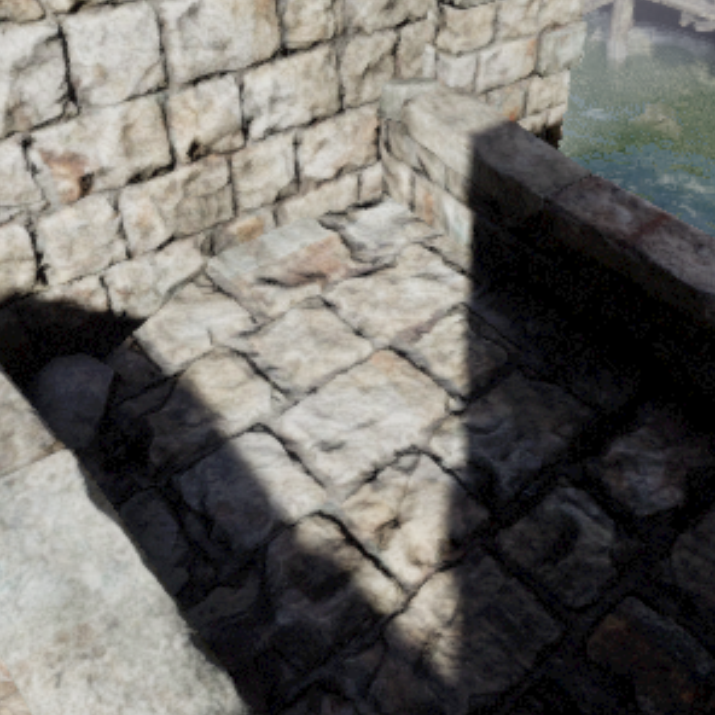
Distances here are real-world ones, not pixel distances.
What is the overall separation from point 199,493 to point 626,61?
1009 inches

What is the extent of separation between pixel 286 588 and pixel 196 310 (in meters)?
1.88

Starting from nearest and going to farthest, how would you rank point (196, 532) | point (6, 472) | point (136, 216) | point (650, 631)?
1. point (6, 472)
2. point (650, 631)
3. point (196, 532)
4. point (136, 216)

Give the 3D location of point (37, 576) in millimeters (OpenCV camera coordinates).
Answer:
(-993, 685, 2684)

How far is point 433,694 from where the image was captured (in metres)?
3.11

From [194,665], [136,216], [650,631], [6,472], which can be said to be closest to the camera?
[194,665]

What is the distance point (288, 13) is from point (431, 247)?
1.69 meters

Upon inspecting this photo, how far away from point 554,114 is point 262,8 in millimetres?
2660

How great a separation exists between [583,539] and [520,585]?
39 centimetres

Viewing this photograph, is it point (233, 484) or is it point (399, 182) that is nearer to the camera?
point (233, 484)

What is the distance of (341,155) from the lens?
5.15 metres

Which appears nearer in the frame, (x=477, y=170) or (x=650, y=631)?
(x=650, y=631)

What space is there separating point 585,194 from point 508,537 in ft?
6.51

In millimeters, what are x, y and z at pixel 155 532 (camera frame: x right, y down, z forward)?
(-866, 767, 3666)

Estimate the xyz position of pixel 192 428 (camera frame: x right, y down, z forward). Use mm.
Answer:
(-799, 344, 4074)

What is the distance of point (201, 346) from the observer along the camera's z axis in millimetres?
4481

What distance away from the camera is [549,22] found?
17.0 ft

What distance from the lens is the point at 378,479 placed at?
382 cm

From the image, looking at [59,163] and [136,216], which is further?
[136,216]

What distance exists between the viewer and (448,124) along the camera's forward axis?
15.4 feet

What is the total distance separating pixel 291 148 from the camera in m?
4.86

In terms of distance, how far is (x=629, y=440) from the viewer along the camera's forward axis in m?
3.93

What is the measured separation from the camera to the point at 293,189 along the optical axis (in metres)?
5.07
